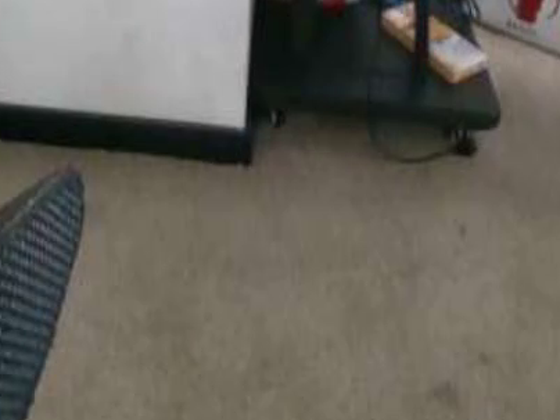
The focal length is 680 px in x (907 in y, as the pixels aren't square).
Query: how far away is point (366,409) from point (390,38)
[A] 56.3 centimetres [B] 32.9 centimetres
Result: A
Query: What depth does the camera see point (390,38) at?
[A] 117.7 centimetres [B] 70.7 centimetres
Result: A
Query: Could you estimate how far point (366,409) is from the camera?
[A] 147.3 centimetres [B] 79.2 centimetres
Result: B
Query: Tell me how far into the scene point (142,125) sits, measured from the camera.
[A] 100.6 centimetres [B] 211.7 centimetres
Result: A
